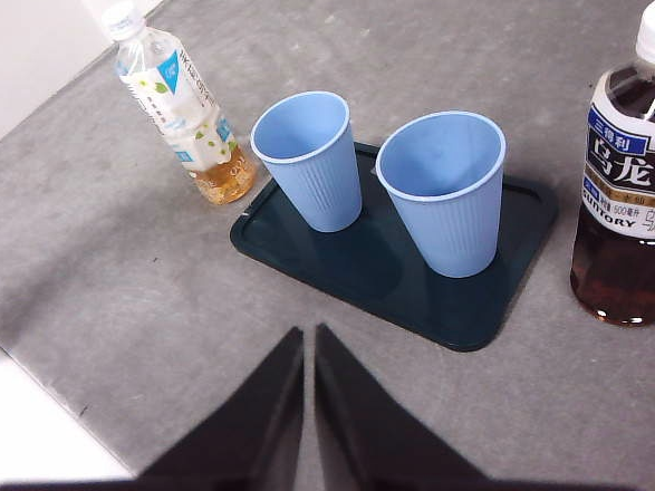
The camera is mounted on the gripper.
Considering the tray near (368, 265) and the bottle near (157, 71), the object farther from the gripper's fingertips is the bottle.
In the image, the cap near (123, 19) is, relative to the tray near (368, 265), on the left.
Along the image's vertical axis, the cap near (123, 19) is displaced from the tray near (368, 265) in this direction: up.
